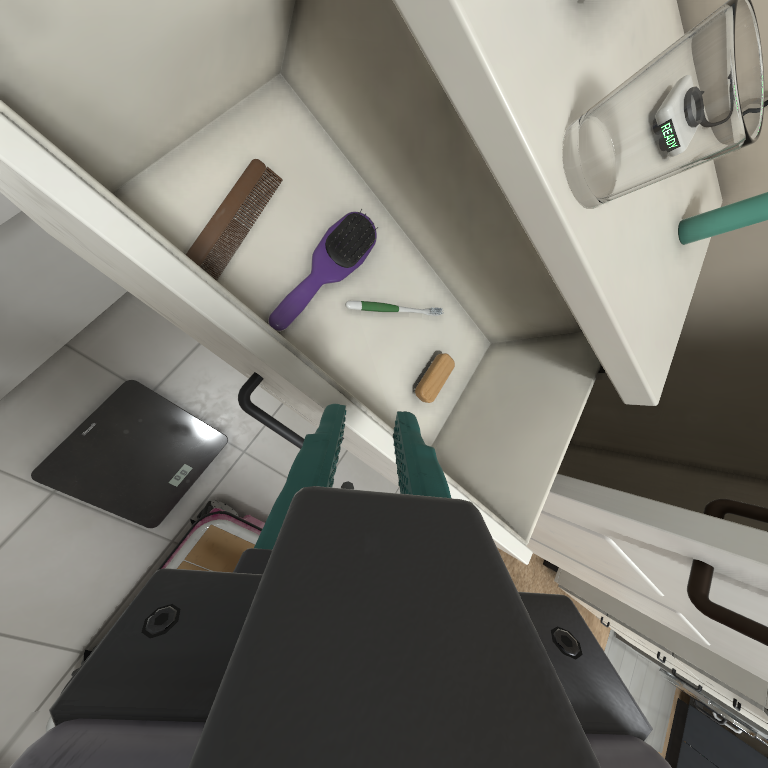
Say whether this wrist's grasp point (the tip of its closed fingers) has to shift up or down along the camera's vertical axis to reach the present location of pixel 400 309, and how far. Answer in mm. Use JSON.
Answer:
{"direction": "up", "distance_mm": 147}

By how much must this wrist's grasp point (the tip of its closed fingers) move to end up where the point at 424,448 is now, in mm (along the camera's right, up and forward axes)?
(26, -7, -40)

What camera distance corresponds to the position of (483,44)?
190 mm

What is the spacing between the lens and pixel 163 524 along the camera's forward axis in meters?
0.818

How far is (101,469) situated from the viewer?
0.733m

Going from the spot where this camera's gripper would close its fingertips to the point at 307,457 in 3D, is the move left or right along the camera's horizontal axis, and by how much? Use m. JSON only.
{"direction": "left", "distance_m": 0.021}

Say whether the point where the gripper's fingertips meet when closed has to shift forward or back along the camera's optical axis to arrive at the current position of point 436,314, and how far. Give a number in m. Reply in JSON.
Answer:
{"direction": "forward", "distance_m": 0.366}

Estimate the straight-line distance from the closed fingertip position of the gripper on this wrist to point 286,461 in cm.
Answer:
91.3

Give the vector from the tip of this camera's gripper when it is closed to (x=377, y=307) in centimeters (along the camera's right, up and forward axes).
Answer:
(-0.2, 14.4, 29.6)

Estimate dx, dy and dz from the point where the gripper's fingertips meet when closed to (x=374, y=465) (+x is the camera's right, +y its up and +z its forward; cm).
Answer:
(-0.5, -8.8, 22.1)

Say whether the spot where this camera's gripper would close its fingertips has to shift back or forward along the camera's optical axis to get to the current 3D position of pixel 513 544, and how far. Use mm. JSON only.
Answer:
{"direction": "forward", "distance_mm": 134}

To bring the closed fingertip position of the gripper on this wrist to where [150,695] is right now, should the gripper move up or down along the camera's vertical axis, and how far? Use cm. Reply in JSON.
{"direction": "down", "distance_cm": 1.9}

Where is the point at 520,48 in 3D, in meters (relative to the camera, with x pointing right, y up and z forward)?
(0.099, 0.242, 0.209)

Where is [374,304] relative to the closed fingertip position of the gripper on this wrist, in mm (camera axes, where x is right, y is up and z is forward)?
(-7, 148, 294)

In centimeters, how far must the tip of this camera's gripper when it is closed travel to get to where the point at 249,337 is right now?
8.7

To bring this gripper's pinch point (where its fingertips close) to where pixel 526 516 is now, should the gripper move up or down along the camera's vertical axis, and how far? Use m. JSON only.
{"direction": "down", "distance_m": 0.135}

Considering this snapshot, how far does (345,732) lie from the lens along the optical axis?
0.072 feet

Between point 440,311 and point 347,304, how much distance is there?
0.594ft
